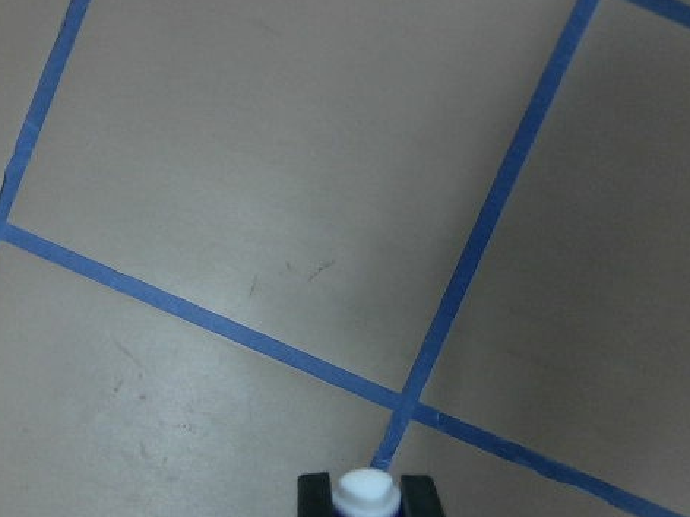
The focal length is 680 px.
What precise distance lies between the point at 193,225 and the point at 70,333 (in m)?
0.091

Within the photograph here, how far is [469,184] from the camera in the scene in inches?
14.06

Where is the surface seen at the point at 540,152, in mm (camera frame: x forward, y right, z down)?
(356, 100, -54)

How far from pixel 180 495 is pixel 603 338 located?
0.244 meters

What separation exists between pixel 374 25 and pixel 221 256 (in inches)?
5.67

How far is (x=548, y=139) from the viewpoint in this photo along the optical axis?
0.355 metres

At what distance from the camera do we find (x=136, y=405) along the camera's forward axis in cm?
36.7

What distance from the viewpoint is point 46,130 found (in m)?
0.357

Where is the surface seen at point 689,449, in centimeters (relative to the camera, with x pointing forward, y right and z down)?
(36.6, 18.2, 10.1)

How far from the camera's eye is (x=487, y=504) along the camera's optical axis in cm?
36.9

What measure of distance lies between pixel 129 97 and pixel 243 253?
102mm

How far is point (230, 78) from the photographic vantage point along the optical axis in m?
0.354

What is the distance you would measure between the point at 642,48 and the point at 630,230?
3.60 inches

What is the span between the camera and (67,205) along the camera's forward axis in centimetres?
36.0

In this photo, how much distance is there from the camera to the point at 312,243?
1.181ft

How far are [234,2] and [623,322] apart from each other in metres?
0.262

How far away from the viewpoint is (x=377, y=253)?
0.360 meters

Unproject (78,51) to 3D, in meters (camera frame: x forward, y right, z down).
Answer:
(0.354, -0.141, -0.109)
